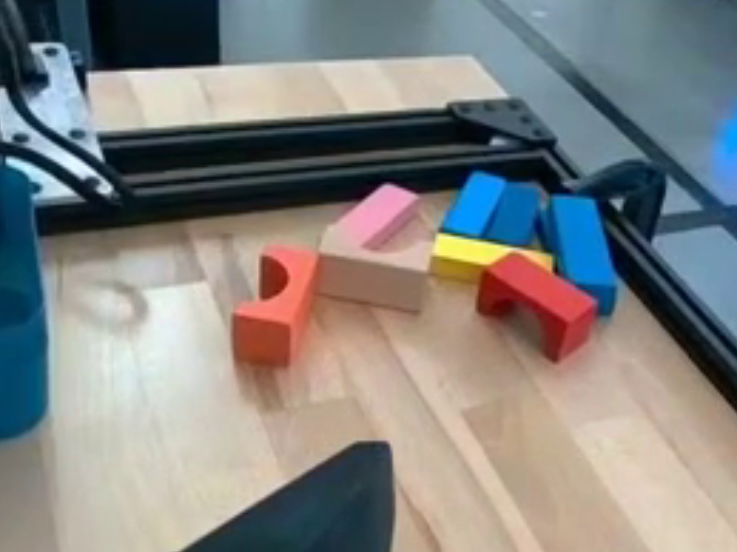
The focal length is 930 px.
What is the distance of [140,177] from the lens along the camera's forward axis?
577 millimetres

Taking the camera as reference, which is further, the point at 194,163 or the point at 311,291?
the point at 194,163

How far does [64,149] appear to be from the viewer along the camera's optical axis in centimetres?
55.4

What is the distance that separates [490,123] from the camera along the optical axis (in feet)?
2.156

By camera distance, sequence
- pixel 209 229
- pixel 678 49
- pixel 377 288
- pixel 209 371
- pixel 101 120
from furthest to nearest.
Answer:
1. pixel 678 49
2. pixel 101 120
3. pixel 209 229
4. pixel 377 288
5. pixel 209 371

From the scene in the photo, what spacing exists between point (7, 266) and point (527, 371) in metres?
0.268

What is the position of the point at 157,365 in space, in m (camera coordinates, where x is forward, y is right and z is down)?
(0.474, -0.101, 0.045)

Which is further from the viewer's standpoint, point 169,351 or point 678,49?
point 678,49

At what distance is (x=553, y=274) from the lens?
1.682 feet

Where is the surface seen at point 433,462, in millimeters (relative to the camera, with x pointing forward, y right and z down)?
(436, 32, 89)

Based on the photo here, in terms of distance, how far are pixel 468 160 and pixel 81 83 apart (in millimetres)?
260

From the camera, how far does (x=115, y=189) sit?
1.815ft

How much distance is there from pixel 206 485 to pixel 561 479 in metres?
0.164

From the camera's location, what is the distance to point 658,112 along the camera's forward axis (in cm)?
261.9

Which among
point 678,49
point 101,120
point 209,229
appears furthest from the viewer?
point 678,49

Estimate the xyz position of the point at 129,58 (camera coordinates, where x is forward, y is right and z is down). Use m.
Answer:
(2.397, -0.564, -0.525)

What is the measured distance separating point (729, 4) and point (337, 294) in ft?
11.093

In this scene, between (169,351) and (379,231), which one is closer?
(169,351)

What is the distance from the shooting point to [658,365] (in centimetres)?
50.1

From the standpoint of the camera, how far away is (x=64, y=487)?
41.3cm

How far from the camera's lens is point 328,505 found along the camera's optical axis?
86 mm

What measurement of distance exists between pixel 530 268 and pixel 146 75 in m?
0.340

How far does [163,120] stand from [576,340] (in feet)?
1.060
